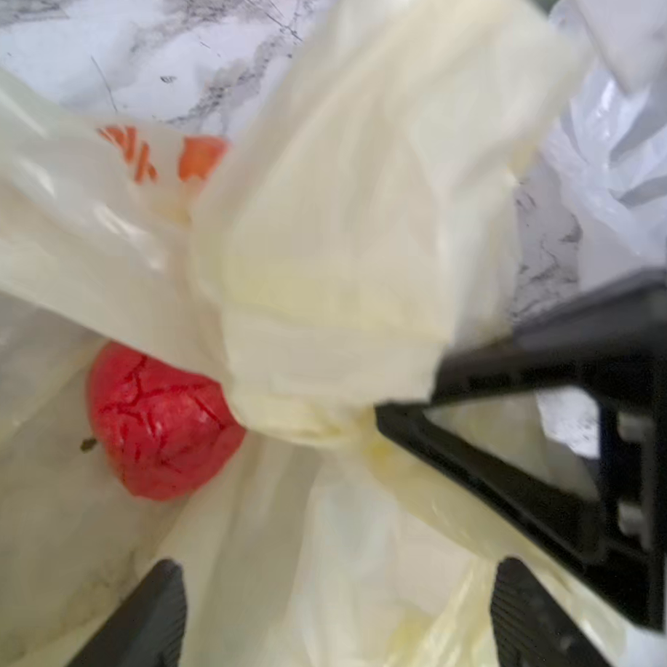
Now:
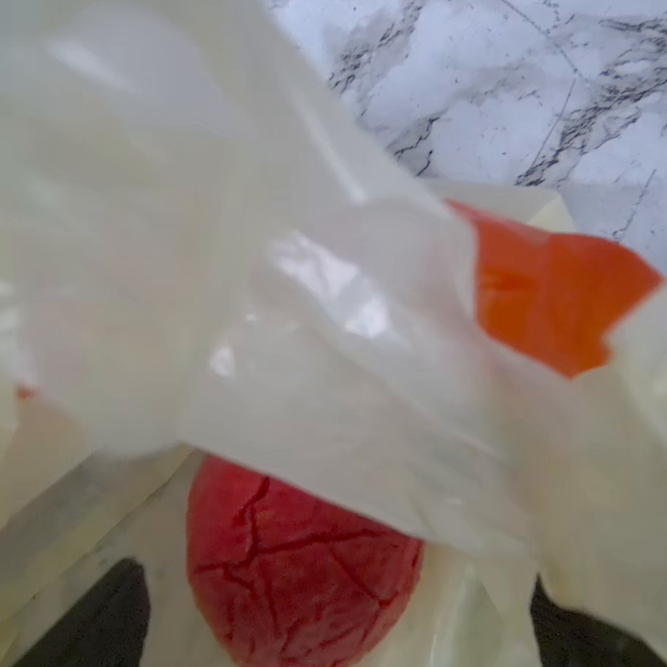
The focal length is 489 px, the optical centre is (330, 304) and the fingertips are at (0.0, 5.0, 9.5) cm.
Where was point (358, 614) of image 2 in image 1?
[205, 432]
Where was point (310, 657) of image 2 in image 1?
[175, 461]
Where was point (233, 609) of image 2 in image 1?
[125, 431]
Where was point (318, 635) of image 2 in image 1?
[180, 444]
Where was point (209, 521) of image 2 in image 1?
[108, 380]
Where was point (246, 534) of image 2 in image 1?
[133, 386]
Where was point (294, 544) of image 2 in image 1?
[165, 389]
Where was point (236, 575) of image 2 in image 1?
[128, 410]
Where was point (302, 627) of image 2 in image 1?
[170, 438]
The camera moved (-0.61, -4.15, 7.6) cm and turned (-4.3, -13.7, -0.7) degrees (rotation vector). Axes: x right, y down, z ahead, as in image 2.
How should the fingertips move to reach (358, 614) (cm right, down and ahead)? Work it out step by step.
Same point in image 1: (205, 432)
Lens distortion: small
Corrected for the turn = (205, 432) rotated by (4.3, 13.7, 0.7) degrees = (324, 389)
Shift in y = 389 - 614 = -225 px
Pixels from centre = 389 - 304 = 85 px
Depth = (focal length * move down - pixels from centre * move ahead) / shift = (489 * (-4.15) - 85 * 7.6) / (-225) = (-2029.35 - 646) / (-225) = -2675.35 / (-225) = 11.9 cm
Right of the camera: about 0.7 cm
Down from the camera: about 7.1 cm
Offset = (right, down, depth) - fingertips = (0.7, 7.1, 11.9) - (0.0, 5.0, 9.5) = (0.7, 2.1, 2.4) cm
Is that point where the fingertips would close? no
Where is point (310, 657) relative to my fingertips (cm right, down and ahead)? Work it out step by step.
Same point in image 1: (175, 461)
Lens distortion: small
Corrected for the turn = (175, 461) rotated by (4.3, 13.7, 0.7) degrees = (297, 414)
Shift in y = 414 - 657 = -243 px
Pixels from centre = 414 - 304 = 110 px
Depth = (focal length * move down - pixels from centre * move ahead) / shift = (489 * (-4.15) - 110 * 7.6) / (-243) = (-2029.35 - 836) / (-243) = -2865.35 / (-243) = 11.8 cm
Right of the camera: about -0.5 cm
Down from the camera: about 8.0 cm
Offset = (right, down, depth) - fingertips = (-0.5, 8.0, 11.8) - (0.0, 5.0, 9.5) = (-0.5, 3.0, 2.3) cm
Is that point where the fingertips would close? no
